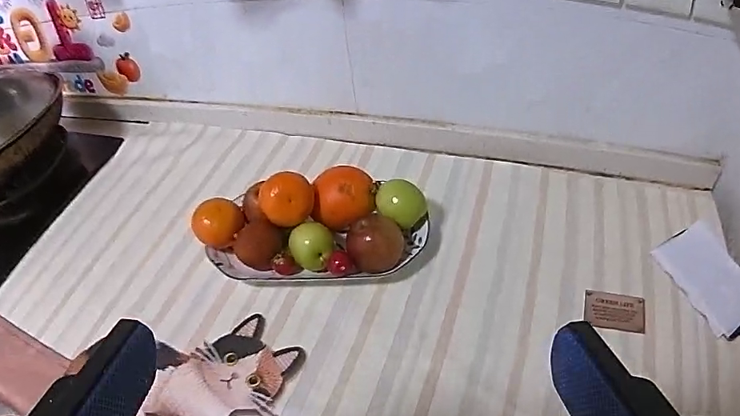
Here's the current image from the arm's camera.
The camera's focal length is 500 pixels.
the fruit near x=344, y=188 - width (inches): 3
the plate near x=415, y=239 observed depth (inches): 23
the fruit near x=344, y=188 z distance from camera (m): 0.57
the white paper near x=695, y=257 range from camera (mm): 495
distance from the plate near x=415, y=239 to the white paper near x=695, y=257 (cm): 36
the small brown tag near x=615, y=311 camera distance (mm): 482
